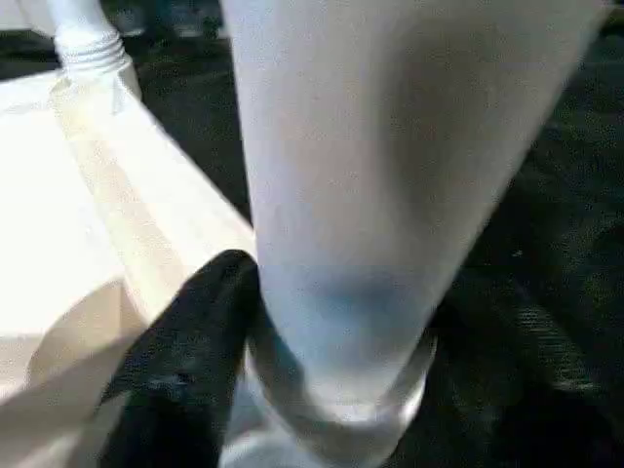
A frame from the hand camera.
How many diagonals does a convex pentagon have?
A convex pentagon has five diagonals.
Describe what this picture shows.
A blurry close-up shows a smooth, whitish tapered object between dark gripper fingers, with a brightly lit pale panel on the left and a dark background.
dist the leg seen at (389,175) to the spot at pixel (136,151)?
~25.6 centimeters
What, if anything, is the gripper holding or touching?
The dark gripper fingers are around the narrow end of a pale, tapered object.
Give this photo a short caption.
Gripper close-up with a tapered white piece
